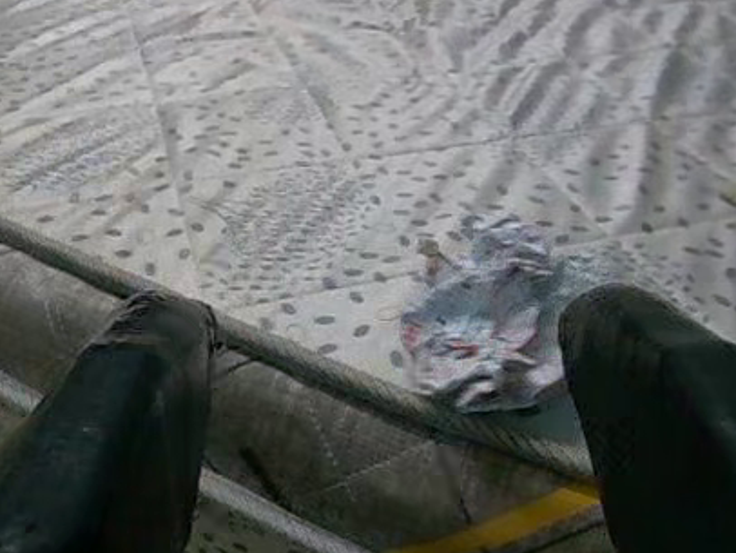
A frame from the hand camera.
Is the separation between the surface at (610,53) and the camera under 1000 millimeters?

yes

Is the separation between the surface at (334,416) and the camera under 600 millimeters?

yes

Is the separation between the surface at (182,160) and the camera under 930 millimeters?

yes

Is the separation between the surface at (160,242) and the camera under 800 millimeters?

yes

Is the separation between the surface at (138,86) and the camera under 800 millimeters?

yes

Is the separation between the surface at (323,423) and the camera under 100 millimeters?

no

